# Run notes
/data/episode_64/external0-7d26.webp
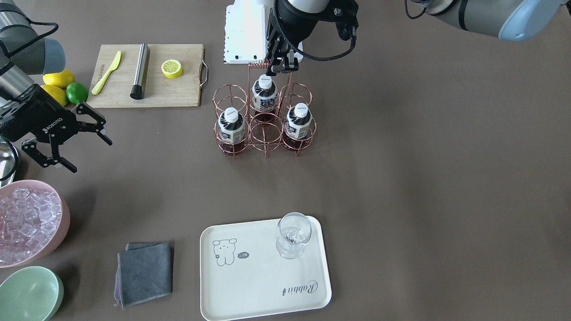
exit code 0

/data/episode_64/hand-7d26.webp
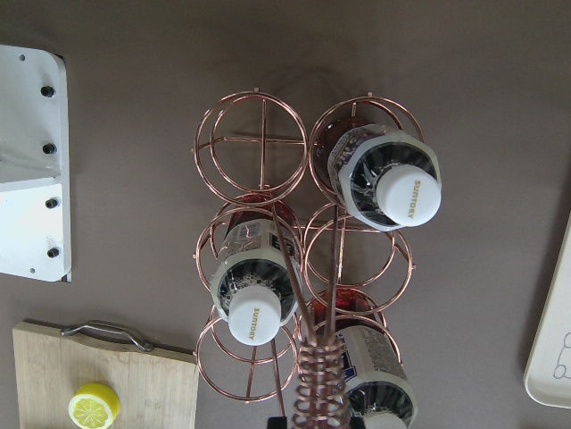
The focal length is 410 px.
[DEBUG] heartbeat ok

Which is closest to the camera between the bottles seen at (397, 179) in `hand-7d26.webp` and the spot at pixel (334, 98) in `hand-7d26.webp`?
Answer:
the bottles seen at (397, 179) in `hand-7d26.webp`
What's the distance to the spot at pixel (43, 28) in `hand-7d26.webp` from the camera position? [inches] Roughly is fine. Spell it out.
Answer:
seventeen inches
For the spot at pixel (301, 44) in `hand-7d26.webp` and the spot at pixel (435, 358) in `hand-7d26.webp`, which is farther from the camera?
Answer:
the spot at pixel (435, 358) in `hand-7d26.webp`
